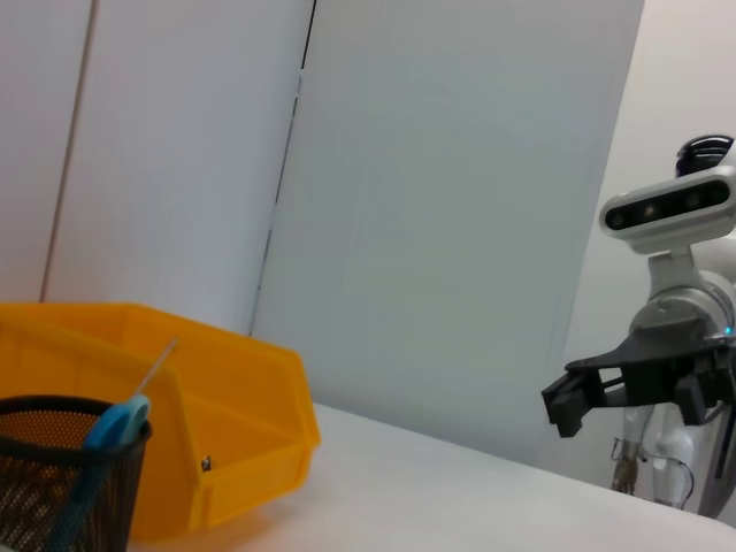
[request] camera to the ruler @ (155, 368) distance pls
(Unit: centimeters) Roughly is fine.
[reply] Approx. 44 cm.
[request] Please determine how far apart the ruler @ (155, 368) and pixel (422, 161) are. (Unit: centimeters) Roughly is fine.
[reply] Approx. 53 cm.
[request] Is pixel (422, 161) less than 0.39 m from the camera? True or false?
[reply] False.
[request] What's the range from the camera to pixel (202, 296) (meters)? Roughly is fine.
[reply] Approx. 0.80 m.
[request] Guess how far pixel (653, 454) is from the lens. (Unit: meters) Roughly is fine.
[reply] Approx. 1.83 m.
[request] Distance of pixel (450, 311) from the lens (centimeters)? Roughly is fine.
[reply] Approx. 87 cm.
